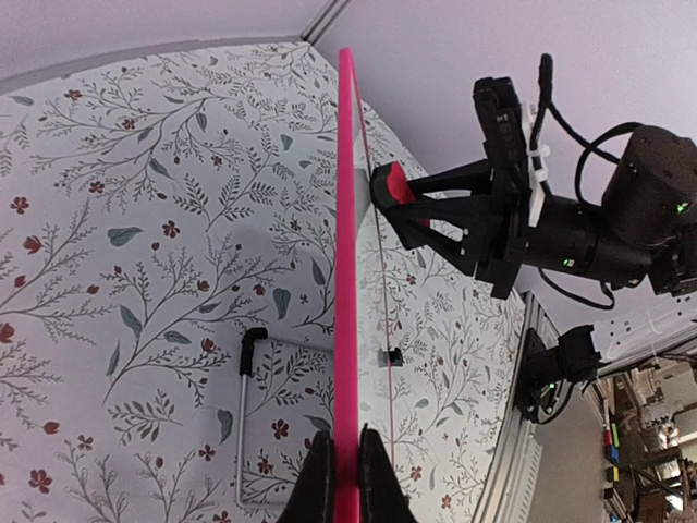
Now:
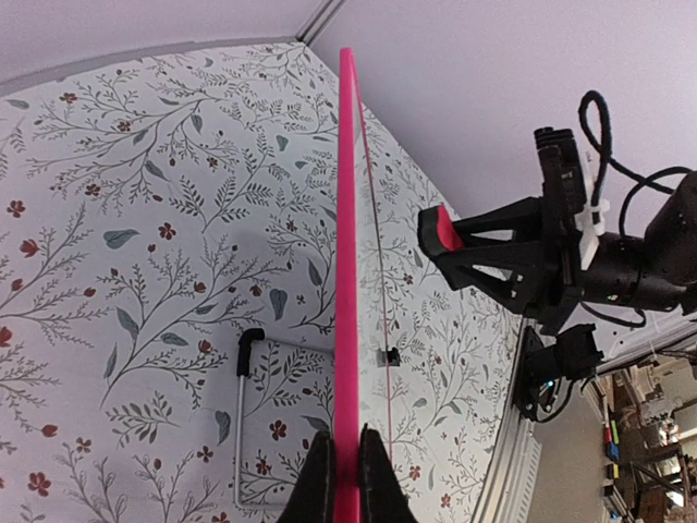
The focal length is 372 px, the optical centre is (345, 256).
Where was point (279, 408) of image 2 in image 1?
[281, 407]
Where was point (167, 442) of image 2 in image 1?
[169, 441]
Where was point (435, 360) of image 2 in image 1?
[437, 360]
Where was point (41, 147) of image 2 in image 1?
[46, 144]
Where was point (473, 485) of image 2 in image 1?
[473, 486]
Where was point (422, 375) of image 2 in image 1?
[424, 376]
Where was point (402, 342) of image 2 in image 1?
[404, 343]
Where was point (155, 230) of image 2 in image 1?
[159, 228]
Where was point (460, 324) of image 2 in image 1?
[462, 325]
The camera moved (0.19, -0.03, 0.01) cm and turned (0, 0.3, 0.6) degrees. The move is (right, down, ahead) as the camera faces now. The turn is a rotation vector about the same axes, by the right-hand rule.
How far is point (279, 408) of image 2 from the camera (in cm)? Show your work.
In image 1: (281, 407)
Lens distortion: too large to triangulate
Depth ≈ 30.0 cm
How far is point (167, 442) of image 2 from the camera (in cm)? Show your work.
In image 1: (169, 441)
Lens distortion: too large to triangulate
Depth ≈ 22.9 cm
